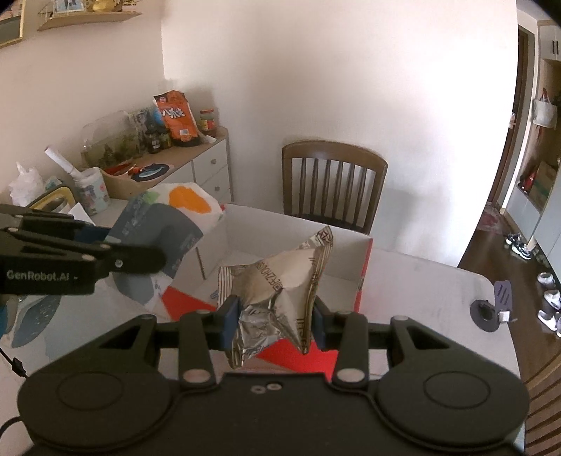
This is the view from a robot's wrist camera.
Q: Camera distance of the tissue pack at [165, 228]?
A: 175 mm
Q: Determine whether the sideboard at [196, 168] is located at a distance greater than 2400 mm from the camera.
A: no
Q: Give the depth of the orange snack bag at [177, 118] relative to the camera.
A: 947 mm
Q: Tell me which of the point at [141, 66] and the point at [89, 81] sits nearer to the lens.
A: the point at [89, 81]
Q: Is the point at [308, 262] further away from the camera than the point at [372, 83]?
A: no
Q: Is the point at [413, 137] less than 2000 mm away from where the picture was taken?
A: yes
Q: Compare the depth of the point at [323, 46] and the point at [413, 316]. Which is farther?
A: the point at [323, 46]
